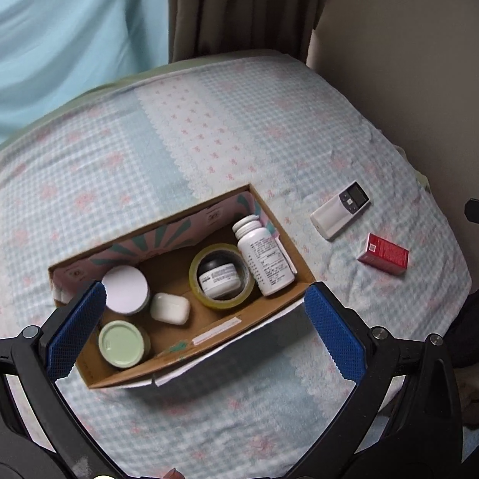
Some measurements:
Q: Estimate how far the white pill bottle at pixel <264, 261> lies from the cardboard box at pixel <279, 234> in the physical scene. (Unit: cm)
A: Approximately 4.3 cm.
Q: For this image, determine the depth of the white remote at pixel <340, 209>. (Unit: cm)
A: Close to 41.8 cm.
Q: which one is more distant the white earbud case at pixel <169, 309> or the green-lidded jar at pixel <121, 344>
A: The white earbud case is more distant.
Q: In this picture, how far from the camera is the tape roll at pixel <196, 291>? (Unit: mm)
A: Approximately 336 mm.
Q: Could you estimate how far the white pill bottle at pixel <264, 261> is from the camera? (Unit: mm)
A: It's roughly 306 mm from the lens.
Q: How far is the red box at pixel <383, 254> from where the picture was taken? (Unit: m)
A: About 0.344 m from the camera.
